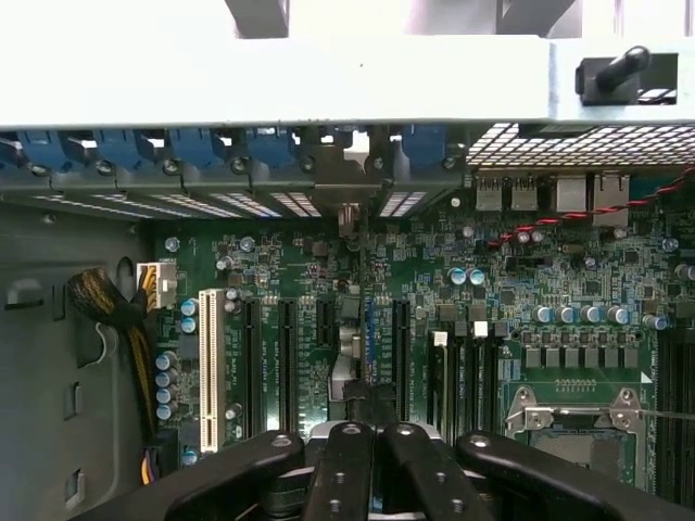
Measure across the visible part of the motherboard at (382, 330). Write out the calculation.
Actual size ≈ 27.3 cm
Opposite edges: (159, 318), (658, 346)
Apparent size = sqrt((658 - 159)^2 + (346 - 318)^2) = 500 px
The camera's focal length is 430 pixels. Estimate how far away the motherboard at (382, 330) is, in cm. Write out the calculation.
Depth = focal length * actual size / apparent size = 430 * 27.3 / 500 = 23.5 cm
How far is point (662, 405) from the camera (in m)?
0.228
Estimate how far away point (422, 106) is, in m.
0.083
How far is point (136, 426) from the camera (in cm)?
22.9
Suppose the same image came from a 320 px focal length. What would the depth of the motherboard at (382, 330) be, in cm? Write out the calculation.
Depth = focal length * actual size / apparent size = 320 * 27.3 / 500 = 17.5 cm
